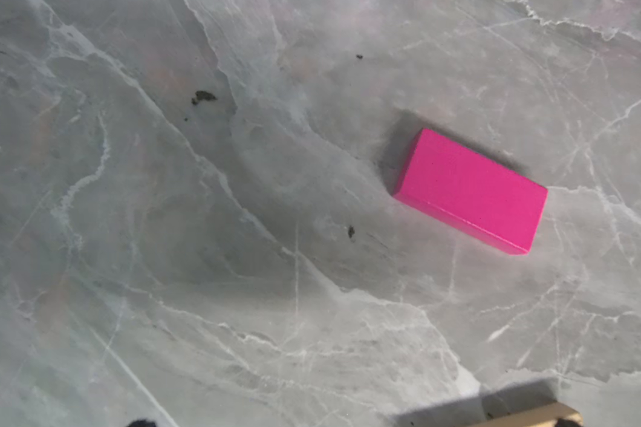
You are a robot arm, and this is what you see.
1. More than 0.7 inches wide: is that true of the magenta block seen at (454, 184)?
yes
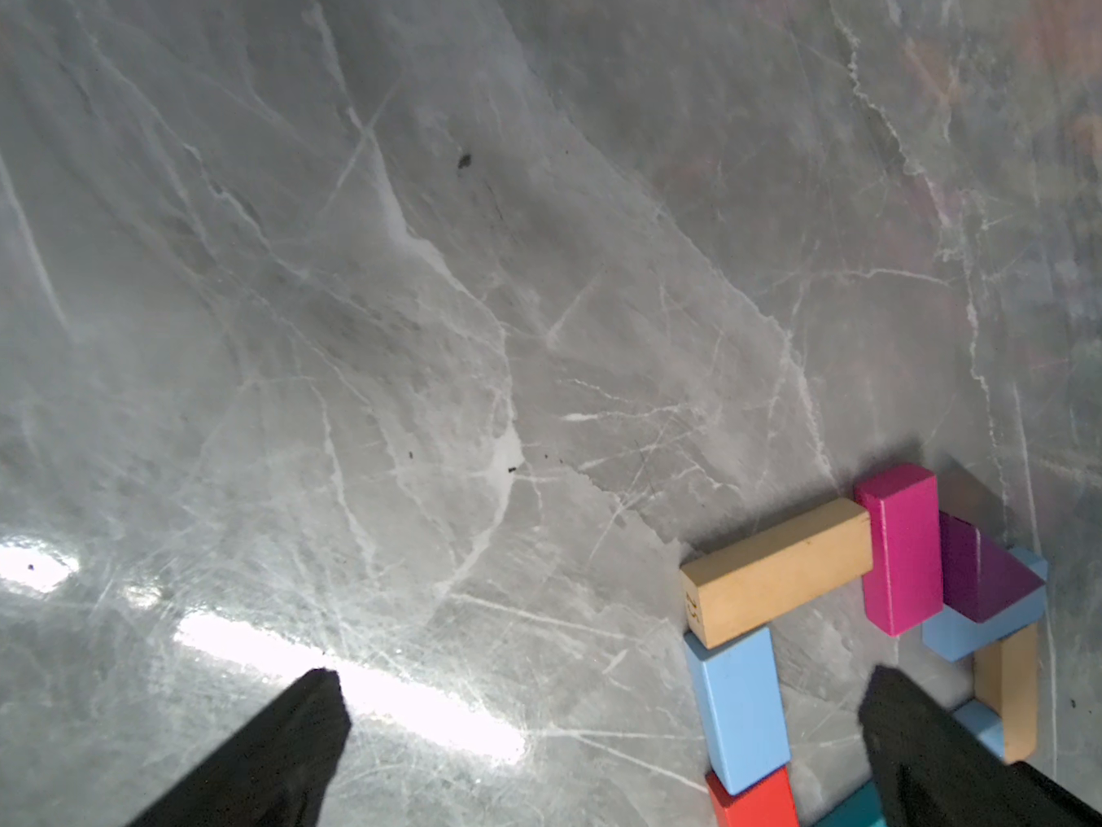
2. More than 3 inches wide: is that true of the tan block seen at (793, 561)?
no
